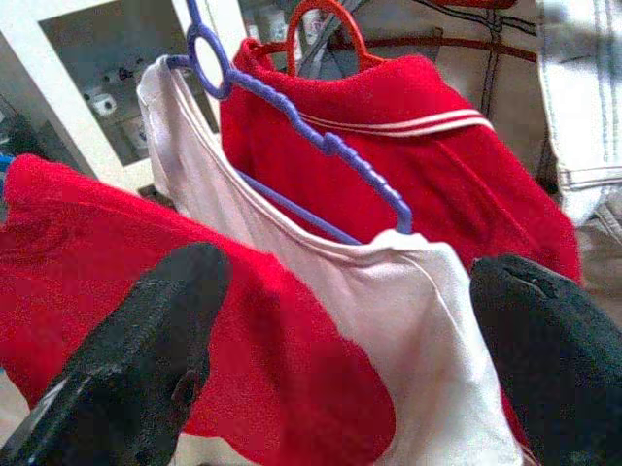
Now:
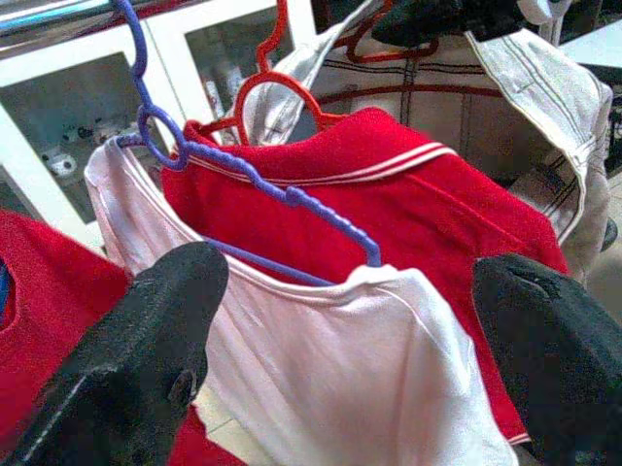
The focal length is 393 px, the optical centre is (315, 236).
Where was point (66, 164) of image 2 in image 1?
[107, 104]
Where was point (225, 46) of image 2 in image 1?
out of view
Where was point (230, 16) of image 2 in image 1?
out of view
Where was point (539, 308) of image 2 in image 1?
on the gripper
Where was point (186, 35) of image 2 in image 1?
out of view
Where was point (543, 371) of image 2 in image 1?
on the gripper
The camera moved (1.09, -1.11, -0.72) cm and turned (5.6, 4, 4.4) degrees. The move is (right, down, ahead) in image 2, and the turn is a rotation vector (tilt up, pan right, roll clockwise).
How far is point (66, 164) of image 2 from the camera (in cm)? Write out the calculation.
Same point in image 1: (107, 104)
Lens distortion: small
With the camera's turn undone = (107, 104) rotated by (-5.6, -4, -4.4) degrees = (68, 158)
Parallax in y = 158 - 164 = -6 px, too small to triangulate
Depth: about 85.7 cm
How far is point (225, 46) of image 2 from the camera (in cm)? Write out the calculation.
Same point in image 1: out of view, so can't triangulate
Depth: about 89.3 cm
